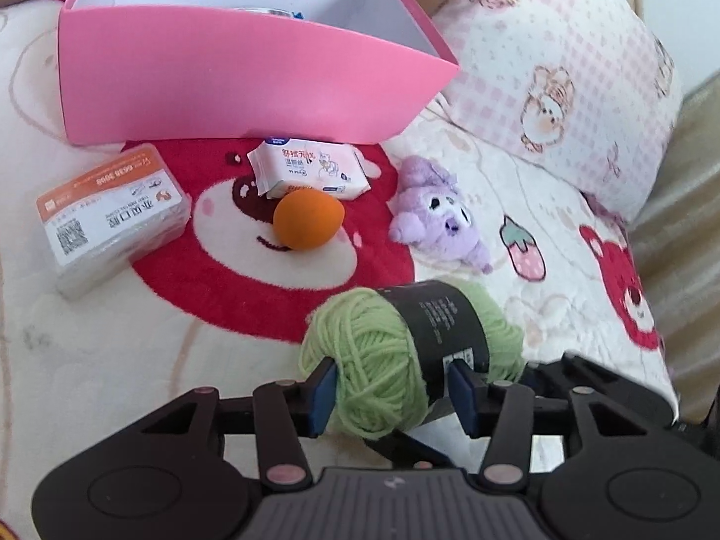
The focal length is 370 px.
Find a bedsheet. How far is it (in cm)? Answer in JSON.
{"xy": [189, 318], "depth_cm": 18.0}
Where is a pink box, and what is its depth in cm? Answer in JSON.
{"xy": [166, 56], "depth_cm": 14.9}
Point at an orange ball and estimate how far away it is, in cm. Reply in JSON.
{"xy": [307, 217], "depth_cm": 22.2}
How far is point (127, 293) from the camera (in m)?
0.163
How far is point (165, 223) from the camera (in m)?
0.172
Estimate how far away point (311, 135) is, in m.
0.276
